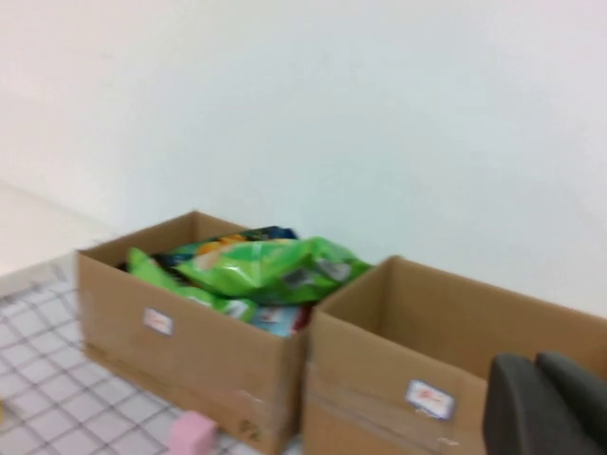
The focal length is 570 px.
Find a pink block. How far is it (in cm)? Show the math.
Location: (193, 431)
Endpoints: (170, 433), (215, 433)
Apparent size = 215 − 170 = 45 px
Real size ≈ 4.8 cm
Depth = focal length × real size ÷ apparent size = 570 × 4.8 ÷ 45 = 60.8 cm
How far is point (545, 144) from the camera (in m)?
0.58
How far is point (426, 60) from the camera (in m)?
0.62
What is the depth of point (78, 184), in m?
1.05
